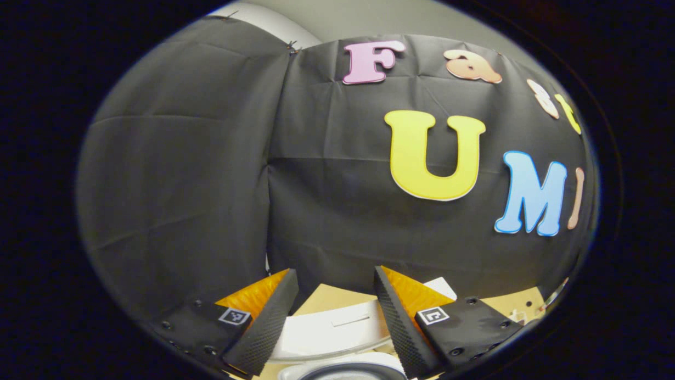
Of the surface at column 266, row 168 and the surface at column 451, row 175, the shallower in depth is the surface at column 451, row 175.
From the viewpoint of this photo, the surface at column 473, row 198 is 45.5 centimetres away.
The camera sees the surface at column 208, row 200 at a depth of 51.4 centimetres.
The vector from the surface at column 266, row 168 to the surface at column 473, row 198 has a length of 81.9 centimetres.
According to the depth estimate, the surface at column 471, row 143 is 43.9 centimetres from the camera.
